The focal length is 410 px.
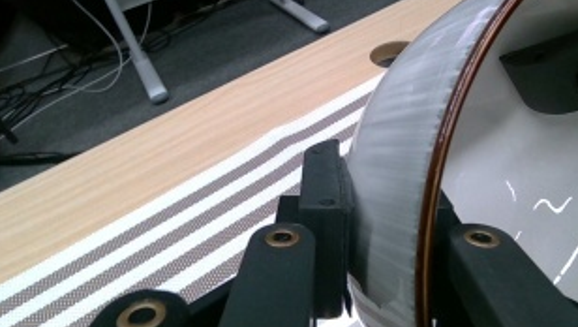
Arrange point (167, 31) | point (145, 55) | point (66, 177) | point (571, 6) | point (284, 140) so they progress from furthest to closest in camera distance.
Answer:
1. point (167, 31)
2. point (145, 55)
3. point (66, 177)
4. point (284, 140)
5. point (571, 6)

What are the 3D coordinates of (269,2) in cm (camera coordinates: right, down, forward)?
(-10.0, -84.3, 213.7)

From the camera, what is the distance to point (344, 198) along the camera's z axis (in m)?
0.08

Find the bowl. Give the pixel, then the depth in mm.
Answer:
(526, 166), 135 mm

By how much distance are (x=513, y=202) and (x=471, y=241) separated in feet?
0.28

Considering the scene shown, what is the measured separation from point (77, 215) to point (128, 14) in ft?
5.68

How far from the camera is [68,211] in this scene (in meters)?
0.31

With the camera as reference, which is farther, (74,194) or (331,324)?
(74,194)

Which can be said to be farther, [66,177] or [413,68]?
[66,177]

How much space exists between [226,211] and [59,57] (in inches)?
78.78

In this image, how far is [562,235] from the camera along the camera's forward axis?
14.0cm

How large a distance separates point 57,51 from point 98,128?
2.038 feet

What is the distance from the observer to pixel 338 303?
8.0 centimetres

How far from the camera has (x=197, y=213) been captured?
0.28 meters

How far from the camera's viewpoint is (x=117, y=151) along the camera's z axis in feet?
1.17

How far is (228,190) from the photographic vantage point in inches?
11.44

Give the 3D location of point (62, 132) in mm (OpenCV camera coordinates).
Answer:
(-839, -116, 1585)

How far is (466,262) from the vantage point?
0.203 ft
